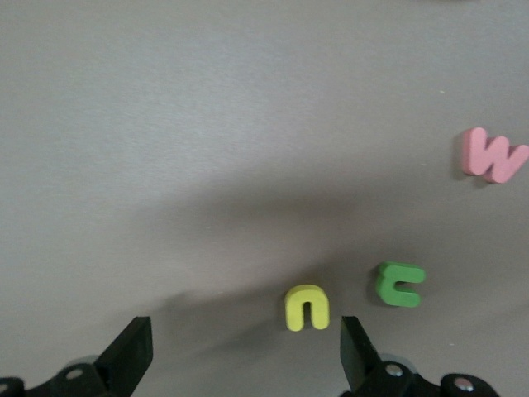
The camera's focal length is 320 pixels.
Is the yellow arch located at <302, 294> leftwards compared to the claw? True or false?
false
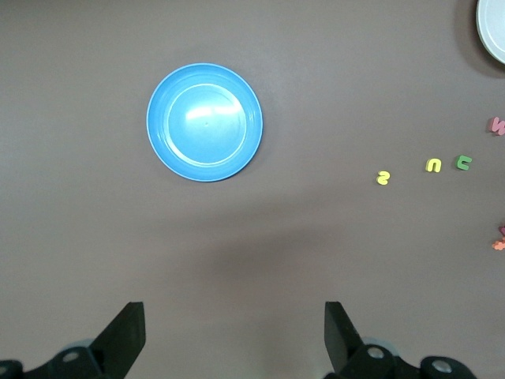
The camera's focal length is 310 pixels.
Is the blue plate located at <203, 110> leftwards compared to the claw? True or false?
true
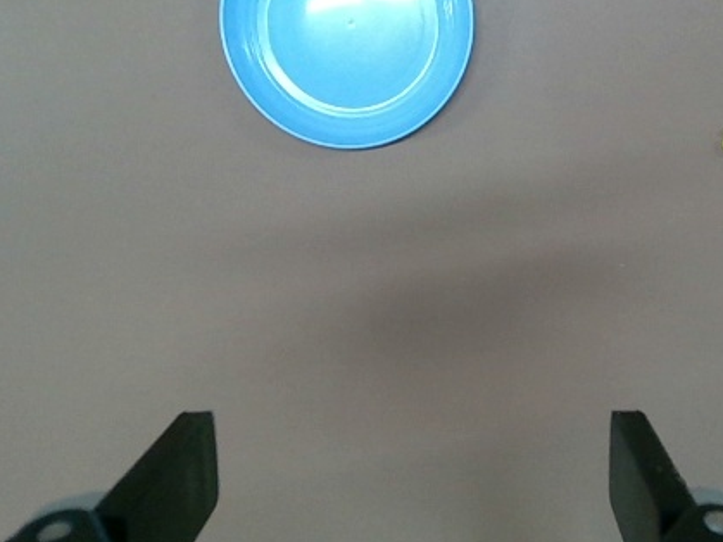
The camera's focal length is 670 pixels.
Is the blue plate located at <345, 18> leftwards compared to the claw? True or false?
true
